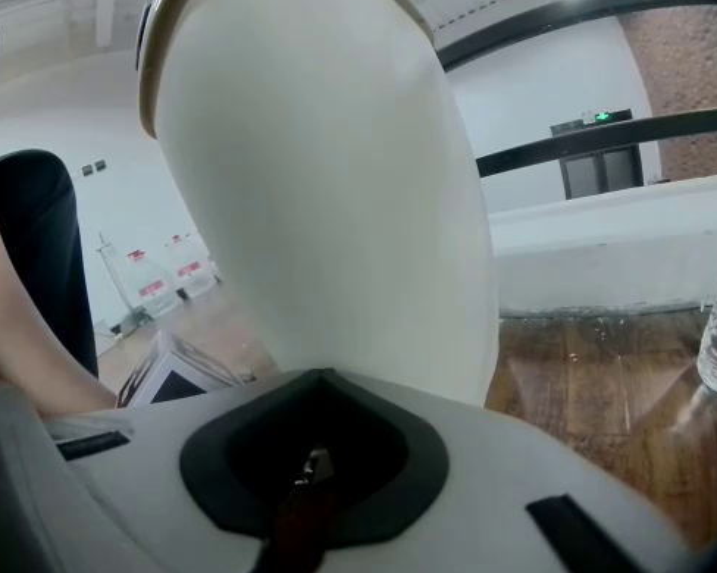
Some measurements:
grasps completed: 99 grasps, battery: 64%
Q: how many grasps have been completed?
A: 99 grasps have been completed.
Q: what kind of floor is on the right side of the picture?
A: brown wood-look flooring
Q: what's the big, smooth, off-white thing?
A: it's a large rounded off-white object, but i can't tell exactly what it is.
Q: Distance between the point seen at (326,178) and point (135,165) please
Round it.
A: 249 centimetres
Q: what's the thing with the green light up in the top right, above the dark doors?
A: it looks like a lit green exit sign.
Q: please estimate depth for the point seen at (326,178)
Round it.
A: 9 centimetres
